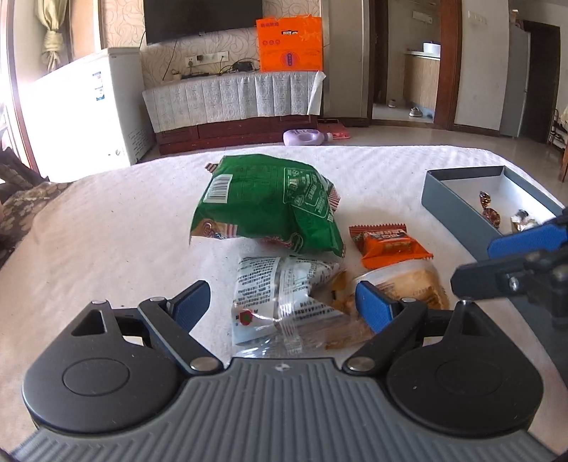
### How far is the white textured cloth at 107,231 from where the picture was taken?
Roughly 27 centimetres.

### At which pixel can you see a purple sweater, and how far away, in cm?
Not in frame.

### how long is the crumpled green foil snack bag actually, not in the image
Roughly 10 centimetres.

